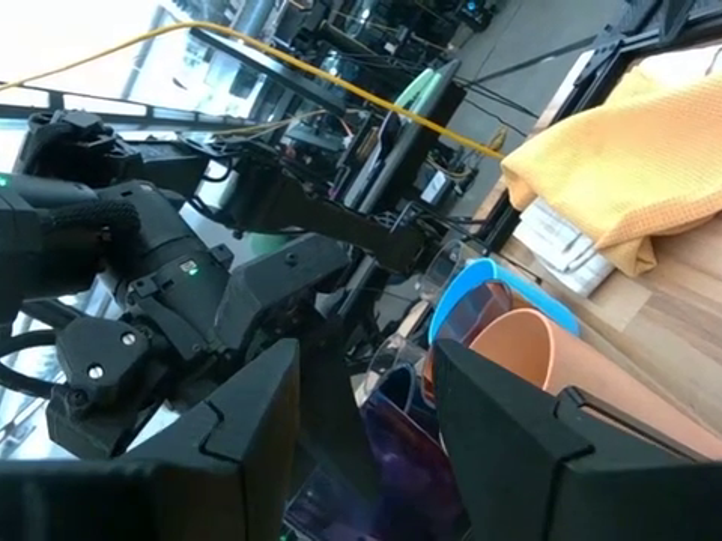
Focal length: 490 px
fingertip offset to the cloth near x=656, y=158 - 28.3 cm to the right / 0.1 cm up / 33.9 cm forward
